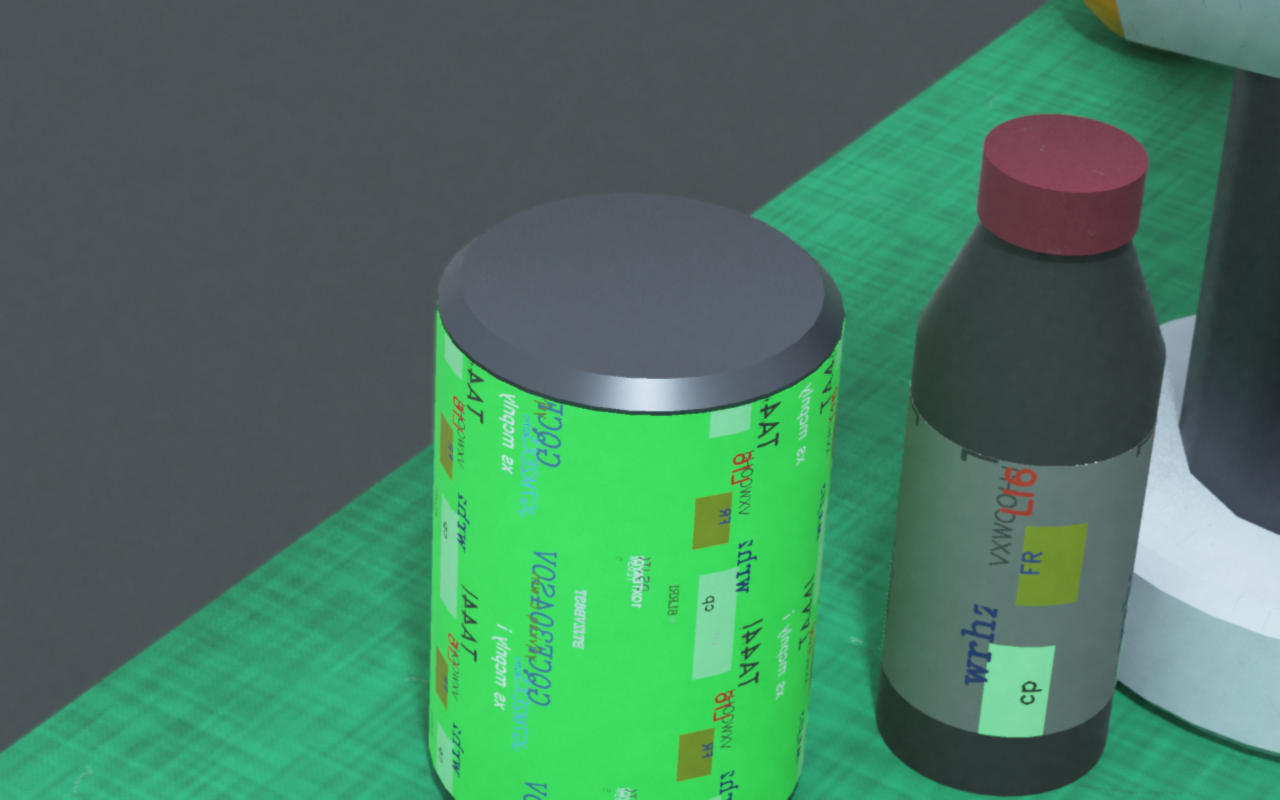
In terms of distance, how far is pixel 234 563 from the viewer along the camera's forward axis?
2123mm

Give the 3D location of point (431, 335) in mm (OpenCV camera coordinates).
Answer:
(-146, -45, 2365)

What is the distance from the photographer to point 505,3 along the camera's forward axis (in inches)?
110.81

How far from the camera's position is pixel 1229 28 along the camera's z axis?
63.2 cm

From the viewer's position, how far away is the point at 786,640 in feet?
2.056

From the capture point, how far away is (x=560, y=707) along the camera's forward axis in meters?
0.619

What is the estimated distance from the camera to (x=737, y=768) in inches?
24.92

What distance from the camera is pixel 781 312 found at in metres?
0.604

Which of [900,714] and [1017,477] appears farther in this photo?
[900,714]

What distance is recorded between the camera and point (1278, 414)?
2.208 ft

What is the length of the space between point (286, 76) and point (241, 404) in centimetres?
48.3

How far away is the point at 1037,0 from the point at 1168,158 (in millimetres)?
2003

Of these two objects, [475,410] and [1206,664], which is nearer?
[475,410]

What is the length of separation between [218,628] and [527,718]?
102mm

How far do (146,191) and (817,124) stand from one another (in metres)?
0.531

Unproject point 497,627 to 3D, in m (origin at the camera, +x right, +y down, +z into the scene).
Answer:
(-0.026, 0.042, 0.617)

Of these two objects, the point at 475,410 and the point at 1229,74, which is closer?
the point at 475,410
